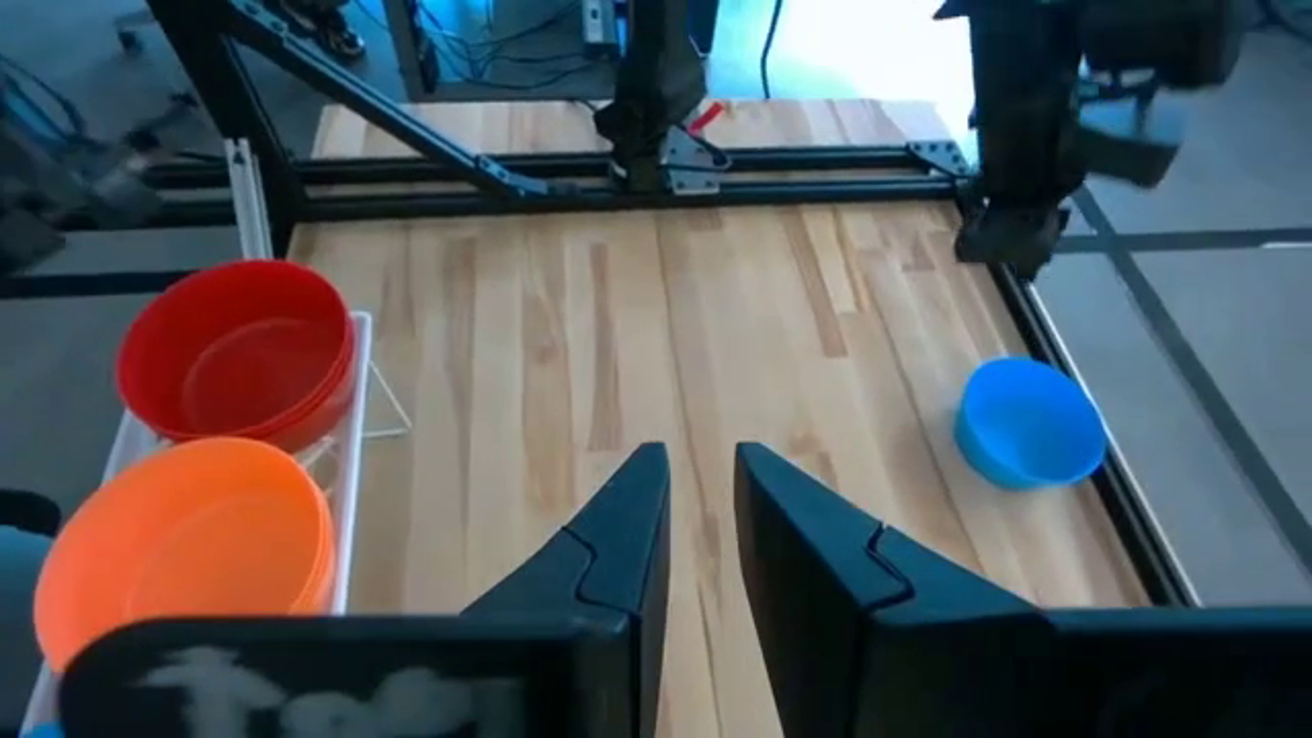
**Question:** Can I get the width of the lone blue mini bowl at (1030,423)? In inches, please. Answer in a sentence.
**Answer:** Edge to edge, the lone blue mini bowl at (1030,423) spans 4.8 inches.

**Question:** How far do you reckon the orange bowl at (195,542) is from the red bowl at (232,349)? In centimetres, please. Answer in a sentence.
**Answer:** The distance separating the orange bowl at (195,542) and the red bowl at (232,349) is roughly 13.1 centimetres.

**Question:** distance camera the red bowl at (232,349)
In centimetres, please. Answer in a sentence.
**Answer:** In camera coordinates, the red bowl at (232,349) has a depth of 41.8 centimetres.

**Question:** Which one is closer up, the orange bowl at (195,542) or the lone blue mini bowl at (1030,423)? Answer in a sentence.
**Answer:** Of the orange bowl at (195,542) and the lone blue mini bowl at (1030,423), the one in front from the camera's view is the orange bowl.

